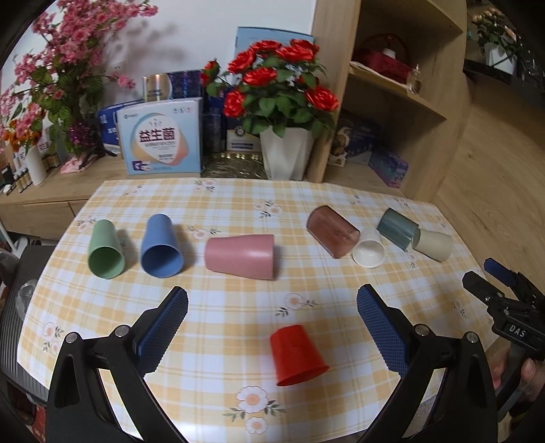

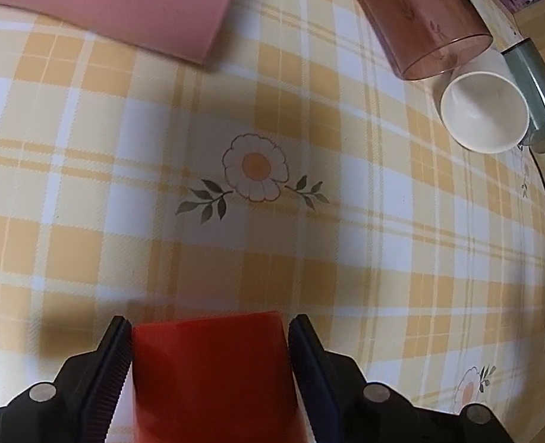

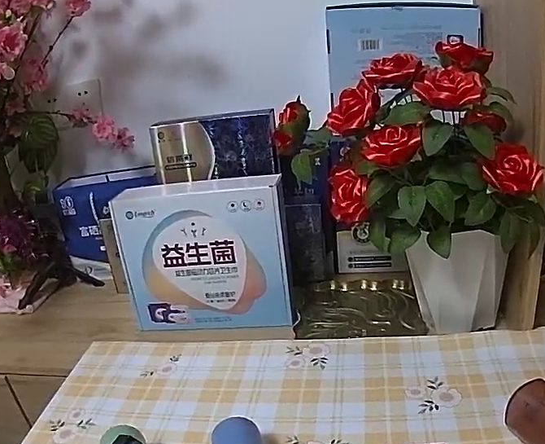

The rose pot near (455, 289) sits 26.0 inches from the camera.
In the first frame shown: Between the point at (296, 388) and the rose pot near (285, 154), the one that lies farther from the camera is the rose pot near (285, 154).
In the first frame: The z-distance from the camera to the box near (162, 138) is 20.9 inches.
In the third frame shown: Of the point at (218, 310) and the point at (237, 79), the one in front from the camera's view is the point at (218, 310).
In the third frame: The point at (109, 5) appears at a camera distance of 37.6 inches.
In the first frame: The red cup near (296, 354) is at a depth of 7.9 inches.
